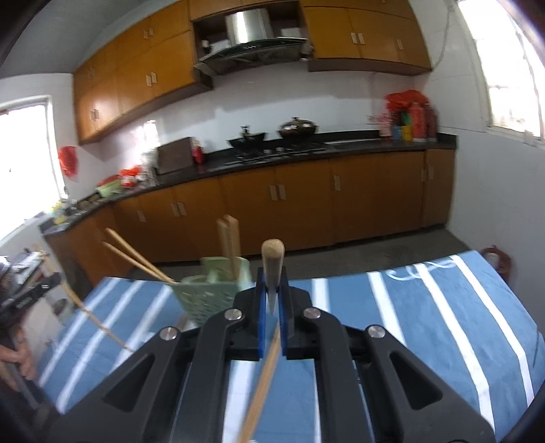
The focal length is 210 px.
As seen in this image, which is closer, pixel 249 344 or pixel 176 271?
pixel 249 344

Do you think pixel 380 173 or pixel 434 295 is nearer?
pixel 434 295

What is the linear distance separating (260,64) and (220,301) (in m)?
1.897

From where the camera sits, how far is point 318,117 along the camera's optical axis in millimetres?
1704

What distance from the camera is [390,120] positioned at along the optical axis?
61.01 inches

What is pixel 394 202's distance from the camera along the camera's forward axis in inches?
55.67

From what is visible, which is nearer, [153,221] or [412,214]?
[412,214]

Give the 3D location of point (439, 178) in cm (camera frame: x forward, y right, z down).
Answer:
(128.8, 137.8, -36.1)

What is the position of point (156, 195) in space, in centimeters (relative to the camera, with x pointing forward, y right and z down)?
(147.1, -91.2, -21.2)

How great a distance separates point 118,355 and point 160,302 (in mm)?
190

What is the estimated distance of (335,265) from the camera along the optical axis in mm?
1463

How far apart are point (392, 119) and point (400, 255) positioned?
4.008ft

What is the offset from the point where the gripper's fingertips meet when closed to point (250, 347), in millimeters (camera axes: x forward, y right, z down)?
(-64, -9, 8)

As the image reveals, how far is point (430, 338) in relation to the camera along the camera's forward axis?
24.7cm

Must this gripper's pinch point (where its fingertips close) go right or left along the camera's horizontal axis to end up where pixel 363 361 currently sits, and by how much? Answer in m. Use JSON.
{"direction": "right", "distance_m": 0.034}

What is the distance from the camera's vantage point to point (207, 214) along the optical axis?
1527 mm

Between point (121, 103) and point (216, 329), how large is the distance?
2.172 meters

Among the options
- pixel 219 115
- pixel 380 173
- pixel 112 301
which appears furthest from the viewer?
pixel 219 115

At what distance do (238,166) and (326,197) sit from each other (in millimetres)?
645

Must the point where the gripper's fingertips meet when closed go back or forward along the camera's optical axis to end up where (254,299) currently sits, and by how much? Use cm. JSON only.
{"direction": "back", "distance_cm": 3.8}

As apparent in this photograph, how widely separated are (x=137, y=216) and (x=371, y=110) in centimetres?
235.5

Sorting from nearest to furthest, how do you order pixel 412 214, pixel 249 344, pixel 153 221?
1. pixel 249 344
2. pixel 412 214
3. pixel 153 221

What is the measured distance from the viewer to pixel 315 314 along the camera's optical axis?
0.252 ft

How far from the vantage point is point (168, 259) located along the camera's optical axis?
174.3 centimetres

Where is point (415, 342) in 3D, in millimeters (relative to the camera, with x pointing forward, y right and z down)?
(255, 251, 209)

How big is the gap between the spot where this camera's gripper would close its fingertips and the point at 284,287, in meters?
0.030

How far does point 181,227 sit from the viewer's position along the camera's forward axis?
1585 mm
